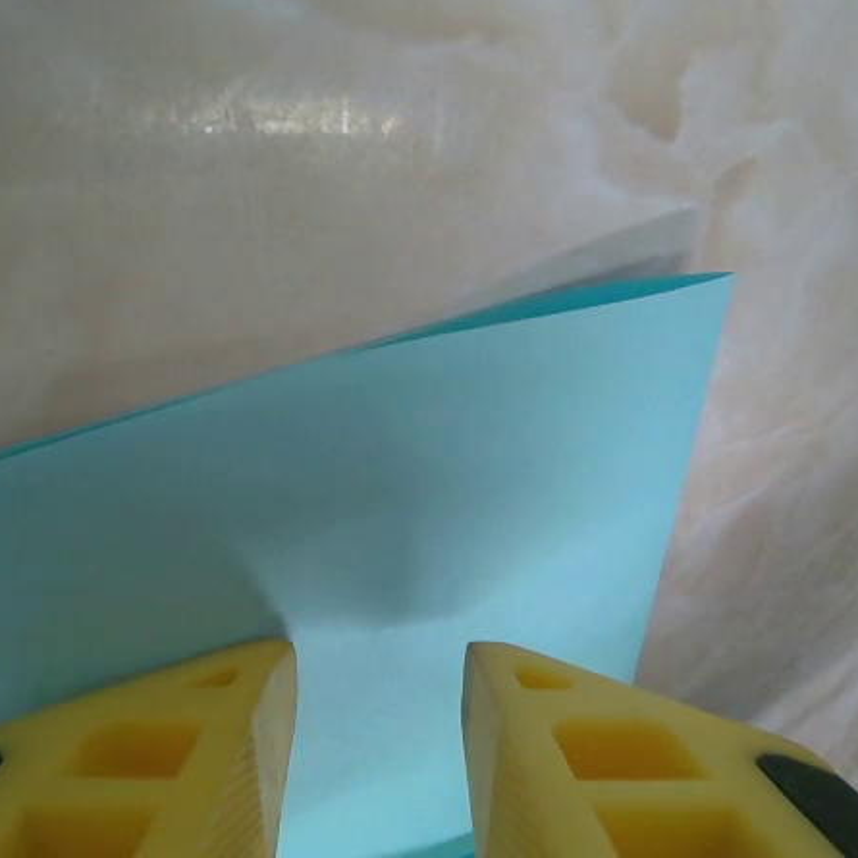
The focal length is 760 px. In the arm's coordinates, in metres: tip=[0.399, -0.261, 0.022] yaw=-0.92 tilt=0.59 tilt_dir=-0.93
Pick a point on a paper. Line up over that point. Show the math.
Paper: at (409, 496)
Spot straight below the gripper: (351, 649)
Error right in the image ~ 0.008 m
Error up in the image ~ 0.022 m
Image right, in the arm's axes = (cos(yaw), sin(yaw)) = (cos(-0.92), sin(-0.92)) = (0.606, -0.796)
Image up, in the arm's axes = (-sin(yaw), cos(yaw)) = (0.796, 0.606)
Move = error right * image right + error up * image up = 0.008 * (0.606, -0.796) + 0.022 * (0.796, 0.606) = (0.022, 0.007) m
Goal = tip + move = (0.399, -0.261) + (0.022, 0.007) = (0.421, -0.254) m
Length of the move = sqrt(0.022**2 + 0.007**2) = 0.023 m
Lined up before the move (within 0.02 m)? 0.023 >= 0.02, so no
